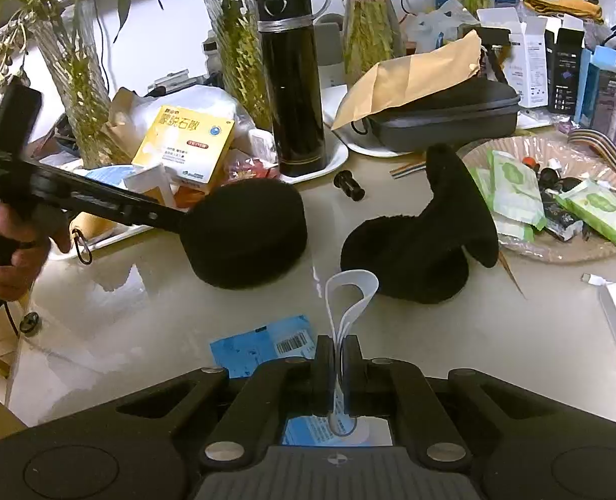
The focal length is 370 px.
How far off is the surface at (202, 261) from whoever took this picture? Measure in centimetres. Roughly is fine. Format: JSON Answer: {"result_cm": 34}
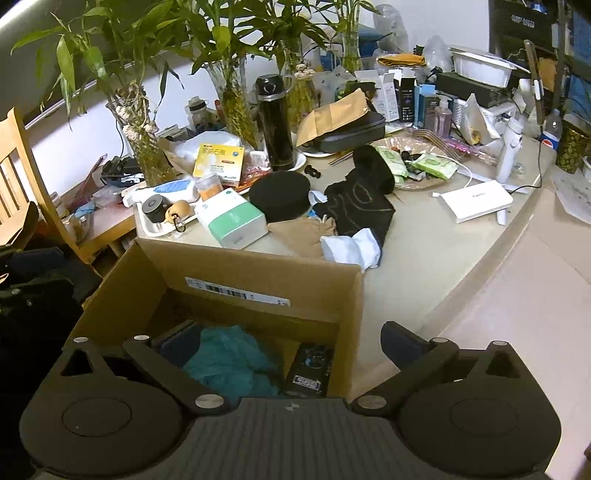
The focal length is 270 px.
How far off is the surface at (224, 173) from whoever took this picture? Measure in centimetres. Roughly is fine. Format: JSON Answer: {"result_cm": 61}
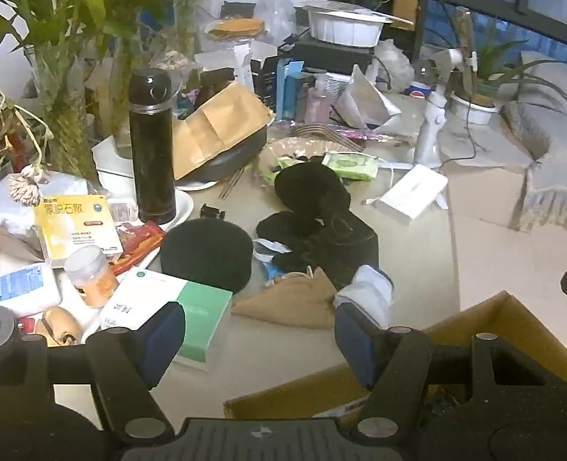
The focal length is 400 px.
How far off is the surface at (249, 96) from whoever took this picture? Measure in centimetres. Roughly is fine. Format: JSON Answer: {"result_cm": 69}
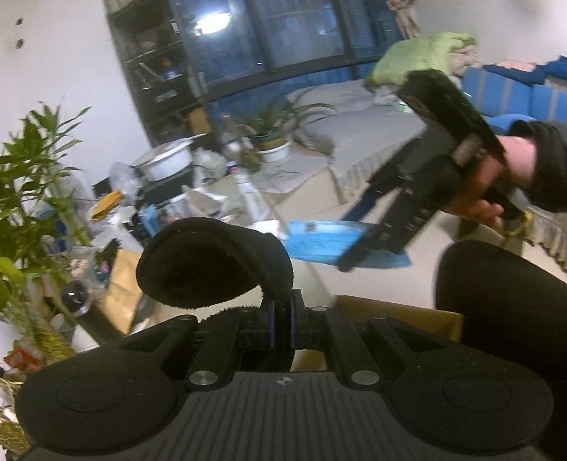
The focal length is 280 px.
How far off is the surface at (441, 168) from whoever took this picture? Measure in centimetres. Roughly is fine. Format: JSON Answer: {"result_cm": 16}
